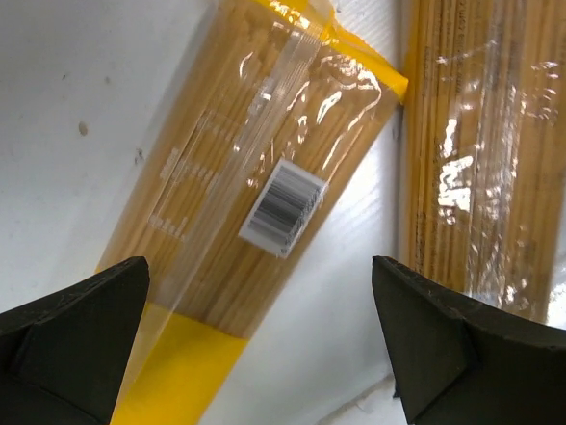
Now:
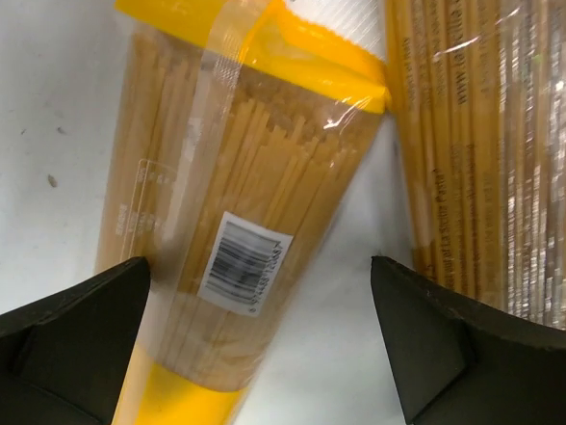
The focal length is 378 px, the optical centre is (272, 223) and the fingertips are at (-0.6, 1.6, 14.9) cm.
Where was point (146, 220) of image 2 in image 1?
[191, 168]
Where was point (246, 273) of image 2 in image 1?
[287, 213]
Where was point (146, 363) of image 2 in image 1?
[162, 316]
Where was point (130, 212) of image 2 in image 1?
[179, 158]
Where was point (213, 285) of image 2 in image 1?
[255, 225]
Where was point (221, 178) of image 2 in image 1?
[284, 128]
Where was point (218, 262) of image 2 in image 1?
[265, 202]
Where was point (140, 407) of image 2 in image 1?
[149, 356]
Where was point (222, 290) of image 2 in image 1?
[262, 229]
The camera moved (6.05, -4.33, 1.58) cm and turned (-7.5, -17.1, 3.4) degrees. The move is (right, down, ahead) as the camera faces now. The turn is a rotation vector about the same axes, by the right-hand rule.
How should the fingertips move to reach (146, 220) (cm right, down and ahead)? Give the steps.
In image 1: (191, 168)
Lens distortion: small
Corrected for the turn = (191, 168) rotated by (7.5, 17.1, -3.4) degrees = (300, 119)
Parallax in x = 300 - 146 = 154 px
Pixels from centre = 300 - 272 = 28 px
Depth = (focal length · move right - pixels from centre · move ahead) / parallax = (378 · 6.05 - 28 · 1.58) / 154 = (2286.9 - 44.24) / 154 = 2242.66 / 154 = 14.6 cm
Right of the camera = (x - centre x) · depth / focal length = (146 - 272) · 14.6 / 378 = -4.9 cm
Down from the camera = (y - centre y) · depth / focal length = (220 - 223) · 14.6 / 378 = -0.1 cm
From the fingertips = (right, down, depth) - fingertips = (-4.9, -0.1, 14.6) - (-0.6, 1.6, 14.9) = (-4.3, -1.7, -0.3) cm
Between the fingers? maybe
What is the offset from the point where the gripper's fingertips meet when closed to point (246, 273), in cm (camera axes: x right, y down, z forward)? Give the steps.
In image 1: (287, 213)
Lens distortion: small
Corrected for the turn = (287, 213) rotated by (7.5, 17.1, -3.4) degrees = (404, 156)
Parallax in x = 404 - 246 = 158 px
Pixels from centre = 404 - 272 = 132 px
Depth = (focal length · move right - pixels from centre · move ahead) / parallax = (378 · 6.05 - 132 · 1.58) / 158 = (2286.9 - 208.56) / 158 = 2078.34 / 158 = 13.2 cm
Right of the camera = (x - centre x) · depth / focal length = (246 - 272) · 13.2 / 378 = -0.9 cm
Down from the camera = (y - centre y) · depth / focal length = (273 - 223) · 13.2 / 378 = 1.7 cm
From the fingertips = (right, down, depth) - fingertips = (-0.9, 1.7, 13.2) - (-0.6, 1.6, 14.9) = (-0.3, 0.1, -1.7) cm
Between the fingers? maybe
